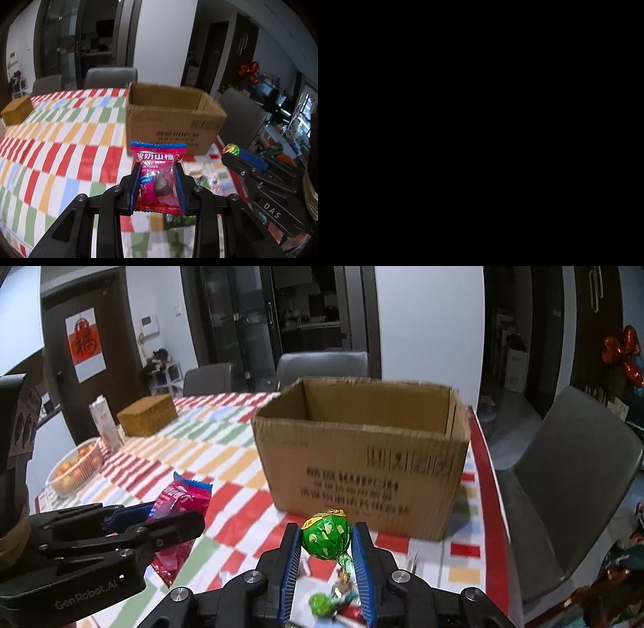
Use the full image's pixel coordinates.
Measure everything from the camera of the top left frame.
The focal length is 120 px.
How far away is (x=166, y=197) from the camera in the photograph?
10.2 cm

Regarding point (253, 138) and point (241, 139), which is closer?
point (253, 138)

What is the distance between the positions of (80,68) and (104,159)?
61.14 inches

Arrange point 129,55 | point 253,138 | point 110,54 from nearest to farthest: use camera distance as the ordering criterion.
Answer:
point 253,138 → point 129,55 → point 110,54

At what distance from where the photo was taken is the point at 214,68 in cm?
236.8

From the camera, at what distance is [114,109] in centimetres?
48.1

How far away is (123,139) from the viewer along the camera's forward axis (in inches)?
14.12

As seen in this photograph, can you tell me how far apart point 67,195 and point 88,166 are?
0.098m

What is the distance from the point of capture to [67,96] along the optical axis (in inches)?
20.99

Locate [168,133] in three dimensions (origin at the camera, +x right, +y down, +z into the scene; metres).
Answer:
(0.024, -0.002, 0.271)

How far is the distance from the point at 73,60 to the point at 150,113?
5.791 feet

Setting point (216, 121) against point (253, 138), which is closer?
point (216, 121)

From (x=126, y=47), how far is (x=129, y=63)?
0.210 metres

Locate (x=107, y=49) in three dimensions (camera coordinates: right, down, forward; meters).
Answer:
(-1.399, -2.409, 2.611)

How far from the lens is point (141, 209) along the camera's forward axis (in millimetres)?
98

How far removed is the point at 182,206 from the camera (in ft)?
0.238

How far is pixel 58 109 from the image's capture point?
43.4 centimetres
